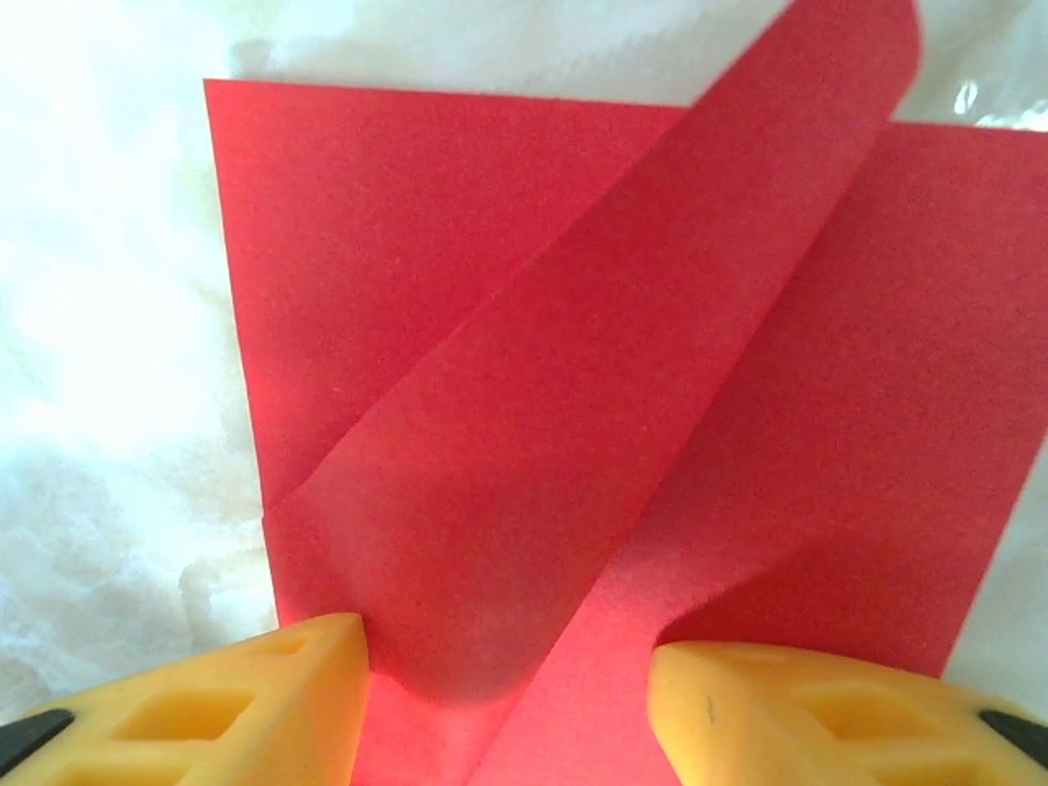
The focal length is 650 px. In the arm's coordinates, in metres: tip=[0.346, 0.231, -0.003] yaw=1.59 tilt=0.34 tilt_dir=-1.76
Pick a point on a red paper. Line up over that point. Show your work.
Red paper: pixel (500, 298)
Spot straight below the gripper: (529, 643)
Error right in the picture: about -0.002 m
Error up in the picture: about 0.051 m
Picture right, in the arm's axes = (cos(yaw), sin(yaw)) = (cos(1.59), sin(1.59)) = (-0.019, 1.000)
Picture up, in the arm's axes = (-sin(yaw), cos(yaw)) = (-1.000, -0.019)
Move = error right * picture right + error up * picture up = -0.002 * (-0.019, 1.000) + 0.051 * (-1.000, -0.019) = (-0.051, -0.003) m
New position = tip + move = (0.346, 0.231) + (-0.051, -0.003) = (0.295, 0.228) m
Distance to move = sqrt((-0.051)^2 + (-0.003)^2) = 0.051 m
Lined up already (within 0.02 m)? 0.051 >= 0.02, so no
